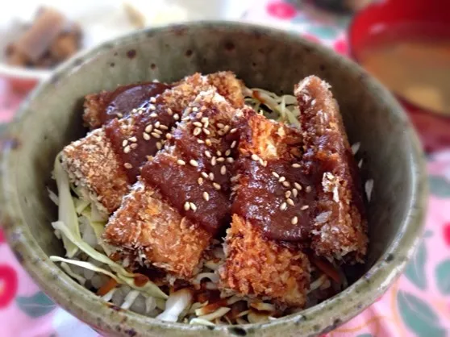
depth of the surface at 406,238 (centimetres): 26.4
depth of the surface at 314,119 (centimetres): 29.7
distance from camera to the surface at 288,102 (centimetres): 33.5
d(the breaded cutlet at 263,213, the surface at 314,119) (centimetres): 4.4
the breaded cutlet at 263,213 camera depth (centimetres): 27.8
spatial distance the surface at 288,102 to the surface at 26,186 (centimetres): 11.6
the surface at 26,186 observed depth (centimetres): 28.9
